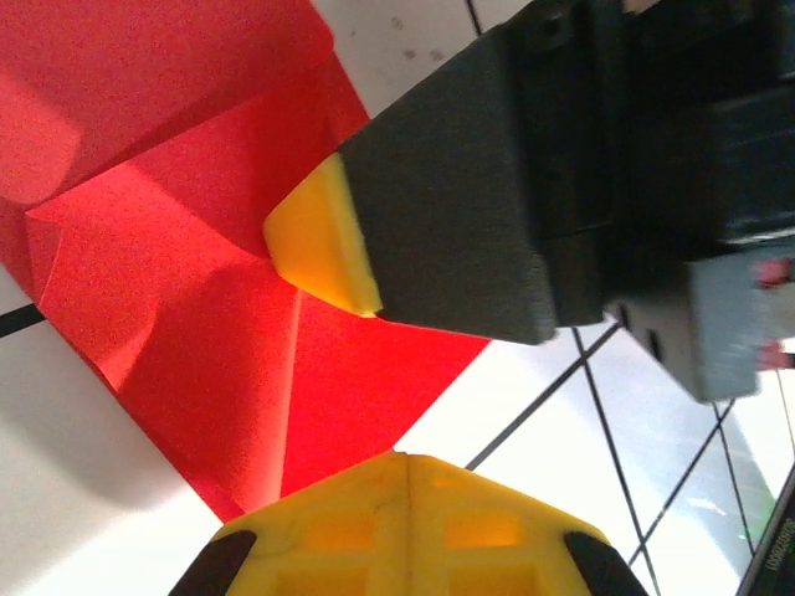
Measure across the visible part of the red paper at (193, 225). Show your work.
Actual size ≈ 7.5 cm
Edge pixels: (36, 305), (320, 161)
Size in the image = √((320 − 36)² + (305 − 161)²) = 318 px
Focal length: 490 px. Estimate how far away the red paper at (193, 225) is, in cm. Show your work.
Depth = focal length × actual size / size in the image = 490 × 7.5 / 318 = 11.6 cm
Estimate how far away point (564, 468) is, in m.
0.20
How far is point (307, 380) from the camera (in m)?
0.13
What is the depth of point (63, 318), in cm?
9.9
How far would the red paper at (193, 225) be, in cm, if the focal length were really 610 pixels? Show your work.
Depth = focal length × actual size / size in the image = 610 × 7.5 / 318 = 14.4 cm
